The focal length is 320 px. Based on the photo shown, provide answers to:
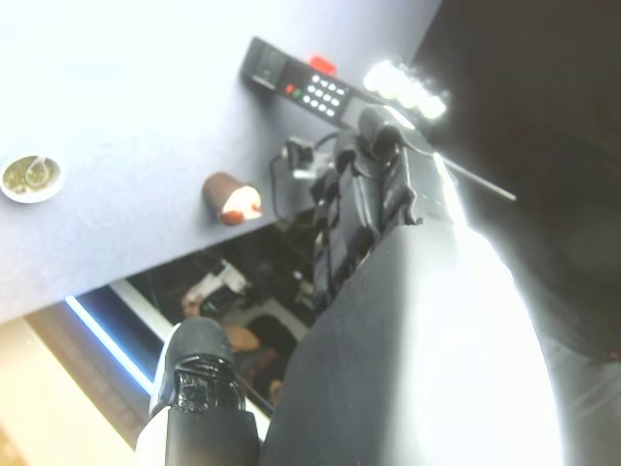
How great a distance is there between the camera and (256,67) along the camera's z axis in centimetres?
30.6

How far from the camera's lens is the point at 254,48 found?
0.301 meters

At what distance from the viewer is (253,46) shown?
0.300m
